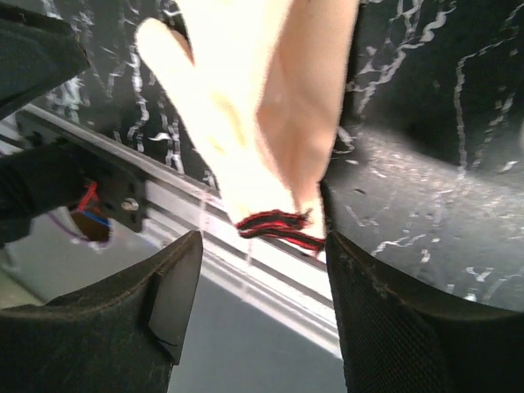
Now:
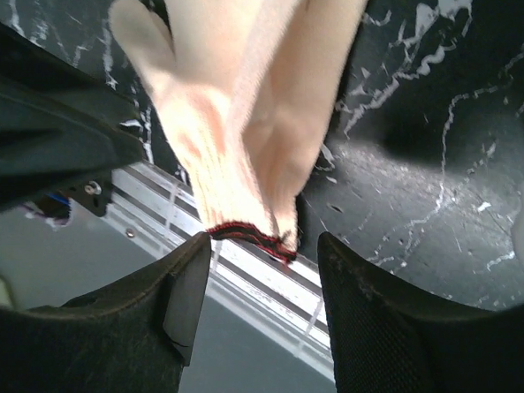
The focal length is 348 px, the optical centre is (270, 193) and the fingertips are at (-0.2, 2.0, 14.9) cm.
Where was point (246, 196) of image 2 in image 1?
[268, 179]
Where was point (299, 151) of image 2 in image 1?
[317, 136]
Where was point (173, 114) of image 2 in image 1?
[197, 118]
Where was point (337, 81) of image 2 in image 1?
[344, 63]
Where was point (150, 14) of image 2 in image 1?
[171, 32]
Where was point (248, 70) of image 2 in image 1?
[256, 55]
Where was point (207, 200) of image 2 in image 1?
[233, 196]
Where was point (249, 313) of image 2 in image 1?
[287, 315]
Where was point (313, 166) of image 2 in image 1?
[332, 150]
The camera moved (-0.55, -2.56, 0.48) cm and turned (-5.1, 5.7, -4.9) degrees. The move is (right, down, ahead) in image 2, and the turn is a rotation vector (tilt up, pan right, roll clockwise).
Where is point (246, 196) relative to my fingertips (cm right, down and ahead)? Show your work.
Same point in image 1: (268, 179)
Lens distortion: small
With the camera's turn undone = (268, 179) rotated by (5.1, -5.7, 4.9) degrees = (236, 146)
Parallax in y = 146 - 196 = -50 px
Pixels from centre = 146 - 193 = -47 px
Depth = (focal length · move down - pixels from centre · move ahead) / parallax = (348 · (-2.56) - (-47) · 0.48) / (-50) = (-890.88 - (-22.56)) / (-50) = -868.32 / (-50) = 17.4 cm
Right of the camera = (x - centre x) · depth / focal length = (246 - 270) · 17.4 / 348 = -1.2 cm
Down from the camera = (y - centre y) · depth / focal length = (196 - 193) · 17.4 / 348 = 0.1 cm
From the fingertips = (right, down, depth) - fingertips = (-1.2, 0.1, 17.4) - (-0.2, 2.0, 14.9) = (-1.0, -1.9, 2.5) cm
Would the fingertips close on that exact spot? no
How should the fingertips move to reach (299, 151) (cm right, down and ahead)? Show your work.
Same point in image 1: (317, 136)
Lens distortion: small
With the camera's turn undone = (317, 136) rotated by (5.1, -5.7, 4.9) degrees = (289, 107)
Parallax in y = 107 - 151 = -44 px
Pixels from centre = 107 - 193 = -86 px
Depth = (focal length · move down - pixels from centre · move ahead) / parallax = (348 · (-2.56) - (-86) · 0.48) / (-44) = (-890.88 - (-41.28)) / (-44) = -849.6 / (-44) = 19.3 cm
Right of the camera = (x - centre x) · depth / focal length = (299 - 270) · 19.3 / 348 = 1.6 cm
Down from the camera = (y - centre y) · depth / focal length = (151 - 193) · 19.3 / 348 = -2.3 cm
From the fingertips = (right, down, depth) - fingertips = (1.6, -2.3, 19.3) - (-0.2, 2.0, 14.9) = (1.8, -4.3, 4.4) cm
Would the fingertips close on that exact spot? no
